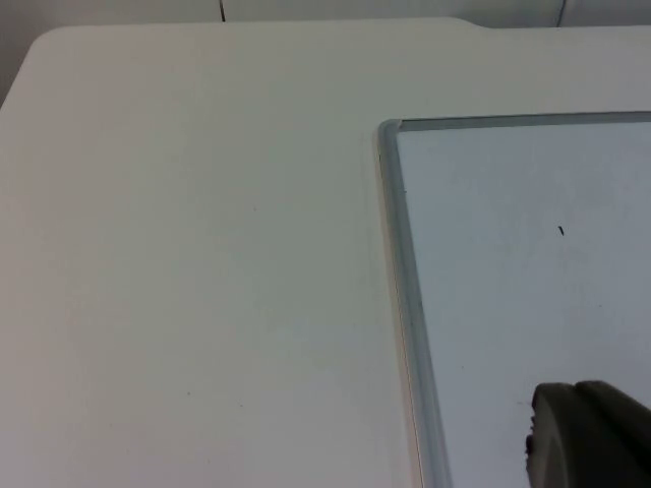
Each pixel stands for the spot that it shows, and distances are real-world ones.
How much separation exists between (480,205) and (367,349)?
0.174 meters

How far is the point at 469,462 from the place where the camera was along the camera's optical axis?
385 millimetres

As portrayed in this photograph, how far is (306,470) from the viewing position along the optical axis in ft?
1.253

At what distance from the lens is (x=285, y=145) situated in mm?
579

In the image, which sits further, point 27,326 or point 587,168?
point 587,168

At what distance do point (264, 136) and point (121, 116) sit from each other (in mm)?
140

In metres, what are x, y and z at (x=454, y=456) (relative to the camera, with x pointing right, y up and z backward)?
(0.077, -0.124, -0.387)

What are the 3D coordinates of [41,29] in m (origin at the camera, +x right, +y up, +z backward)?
(-0.324, 0.253, -0.707)

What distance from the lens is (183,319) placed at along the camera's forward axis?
17.80 inches

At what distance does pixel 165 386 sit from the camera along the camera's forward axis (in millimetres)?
418

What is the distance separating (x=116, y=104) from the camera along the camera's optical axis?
61.4cm

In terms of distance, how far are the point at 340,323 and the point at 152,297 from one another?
14.1 cm

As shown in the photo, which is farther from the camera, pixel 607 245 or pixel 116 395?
pixel 607 245

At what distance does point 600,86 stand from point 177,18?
46.4cm

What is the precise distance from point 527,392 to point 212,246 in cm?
25.8

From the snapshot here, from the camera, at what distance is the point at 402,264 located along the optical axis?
1.599 ft

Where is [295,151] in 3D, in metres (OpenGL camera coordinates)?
(-0.031, 0.095, -0.573)

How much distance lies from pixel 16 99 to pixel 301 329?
1.287ft

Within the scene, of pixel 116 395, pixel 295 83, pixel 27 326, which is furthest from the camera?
pixel 295 83

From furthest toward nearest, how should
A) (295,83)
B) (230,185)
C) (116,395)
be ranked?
(295,83)
(230,185)
(116,395)

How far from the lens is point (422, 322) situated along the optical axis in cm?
45.2

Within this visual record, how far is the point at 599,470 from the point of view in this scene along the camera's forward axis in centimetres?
8.6
